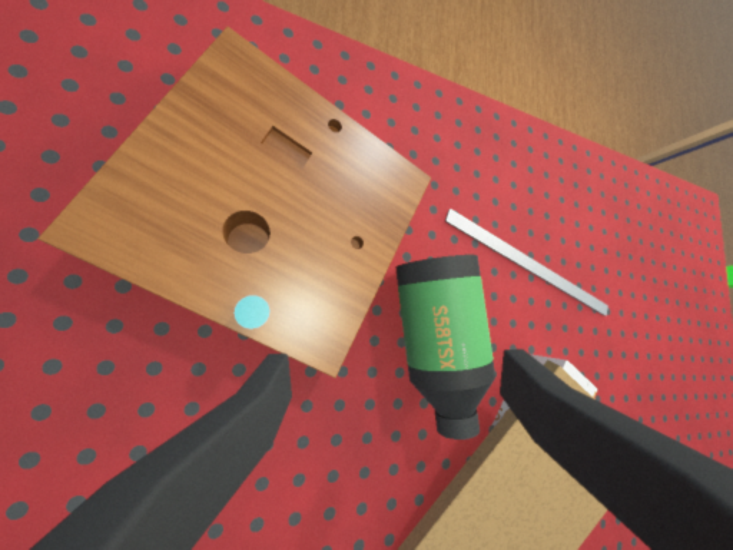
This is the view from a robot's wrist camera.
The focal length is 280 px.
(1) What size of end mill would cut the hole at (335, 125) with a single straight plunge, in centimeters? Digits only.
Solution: 1.0
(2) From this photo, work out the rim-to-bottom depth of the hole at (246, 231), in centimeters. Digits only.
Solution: 2.9
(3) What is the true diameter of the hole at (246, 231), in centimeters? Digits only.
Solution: 2.6
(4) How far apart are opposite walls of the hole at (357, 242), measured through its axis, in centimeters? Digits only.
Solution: 0.9
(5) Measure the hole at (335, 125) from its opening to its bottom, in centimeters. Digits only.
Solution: 0.8
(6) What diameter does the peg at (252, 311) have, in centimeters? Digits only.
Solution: 1.6
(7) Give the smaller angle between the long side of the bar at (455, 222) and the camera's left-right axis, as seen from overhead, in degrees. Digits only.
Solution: 23
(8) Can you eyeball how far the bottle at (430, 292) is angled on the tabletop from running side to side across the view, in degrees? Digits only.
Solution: 83
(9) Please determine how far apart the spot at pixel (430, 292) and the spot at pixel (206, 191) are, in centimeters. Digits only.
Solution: 14.8
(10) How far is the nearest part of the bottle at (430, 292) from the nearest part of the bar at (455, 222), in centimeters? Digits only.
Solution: 4.2
